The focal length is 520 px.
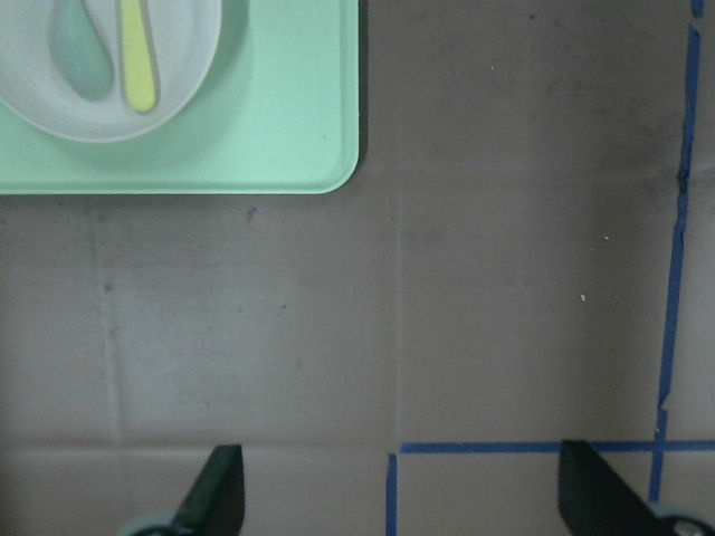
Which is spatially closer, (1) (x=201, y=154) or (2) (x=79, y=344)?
(1) (x=201, y=154)

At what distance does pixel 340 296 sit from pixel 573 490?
1.031ft

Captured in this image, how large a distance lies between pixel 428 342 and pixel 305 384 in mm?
114

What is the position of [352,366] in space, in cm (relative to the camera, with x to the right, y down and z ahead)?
(-1.0, 8.9, 44.9)

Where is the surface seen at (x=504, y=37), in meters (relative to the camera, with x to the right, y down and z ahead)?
(0.110, -0.178, 0.404)

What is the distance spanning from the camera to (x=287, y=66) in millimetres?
407

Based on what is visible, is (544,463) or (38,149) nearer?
(38,149)

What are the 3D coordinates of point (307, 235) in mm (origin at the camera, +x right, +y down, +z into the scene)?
(-47, -25, 430)

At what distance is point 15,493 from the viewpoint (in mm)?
472

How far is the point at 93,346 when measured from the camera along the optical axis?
0.45m

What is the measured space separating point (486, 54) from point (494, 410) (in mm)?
299

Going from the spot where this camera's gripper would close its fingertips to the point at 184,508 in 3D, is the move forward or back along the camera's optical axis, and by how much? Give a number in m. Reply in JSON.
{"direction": "back", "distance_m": 0.048}

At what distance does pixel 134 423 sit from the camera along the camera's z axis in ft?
1.51

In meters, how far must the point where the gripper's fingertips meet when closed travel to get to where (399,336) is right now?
0.29

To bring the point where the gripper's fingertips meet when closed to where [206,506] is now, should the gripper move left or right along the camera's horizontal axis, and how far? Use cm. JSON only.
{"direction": "left", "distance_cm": 4.5}

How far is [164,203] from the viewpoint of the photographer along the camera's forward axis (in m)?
0.43

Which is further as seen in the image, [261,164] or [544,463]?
[544,463]

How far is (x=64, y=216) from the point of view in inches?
16.85

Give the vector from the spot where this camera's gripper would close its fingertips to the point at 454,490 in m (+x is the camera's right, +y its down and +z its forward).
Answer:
(0.071, 0.146, 0.309)

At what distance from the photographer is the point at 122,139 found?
0.40 m

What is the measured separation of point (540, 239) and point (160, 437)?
374mm

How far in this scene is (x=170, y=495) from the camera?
471mm

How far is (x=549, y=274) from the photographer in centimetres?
43.6

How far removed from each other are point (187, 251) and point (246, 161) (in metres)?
0.09

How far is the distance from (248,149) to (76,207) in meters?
0.15
